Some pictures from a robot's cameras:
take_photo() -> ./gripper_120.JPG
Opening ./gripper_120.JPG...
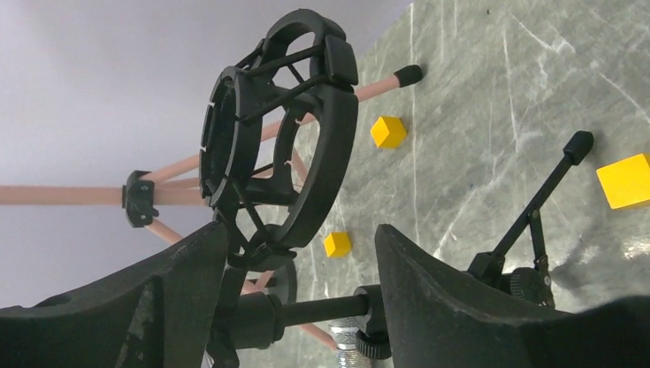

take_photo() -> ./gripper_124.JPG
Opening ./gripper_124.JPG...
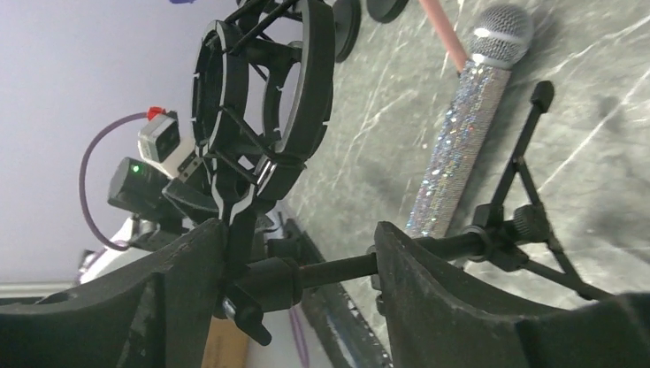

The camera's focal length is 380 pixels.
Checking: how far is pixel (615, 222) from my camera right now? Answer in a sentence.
I'd estimate 260 millimeters.
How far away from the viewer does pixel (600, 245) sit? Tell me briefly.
268 millimeters from the camera.
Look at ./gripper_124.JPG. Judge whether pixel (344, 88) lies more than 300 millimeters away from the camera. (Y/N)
Y.
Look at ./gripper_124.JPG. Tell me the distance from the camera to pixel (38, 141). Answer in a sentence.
The depth is 776 millimeters.
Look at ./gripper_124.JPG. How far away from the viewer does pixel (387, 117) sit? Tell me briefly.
523 millimeters from the camera.
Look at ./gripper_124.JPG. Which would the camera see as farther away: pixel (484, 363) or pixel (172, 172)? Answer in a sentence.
Pixel (172, 172) is deeper.
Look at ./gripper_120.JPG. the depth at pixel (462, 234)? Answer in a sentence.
The depth is 352 millimeters.
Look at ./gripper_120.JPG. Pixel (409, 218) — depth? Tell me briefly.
Estimated at 415 millimeters.
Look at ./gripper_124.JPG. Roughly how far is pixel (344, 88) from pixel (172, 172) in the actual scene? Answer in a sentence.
That's roughly 330 millimeters.
